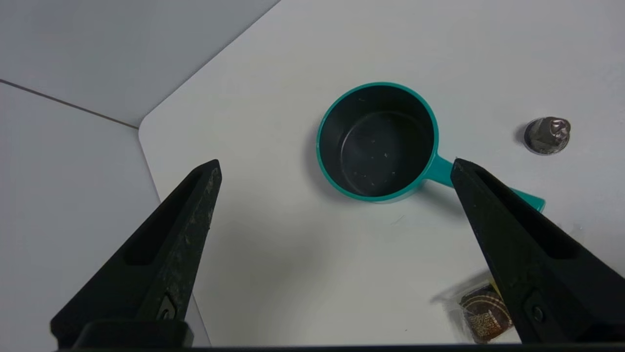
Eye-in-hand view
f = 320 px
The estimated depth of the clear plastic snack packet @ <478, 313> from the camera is ten inches.
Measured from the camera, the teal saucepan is fourteen inches away.
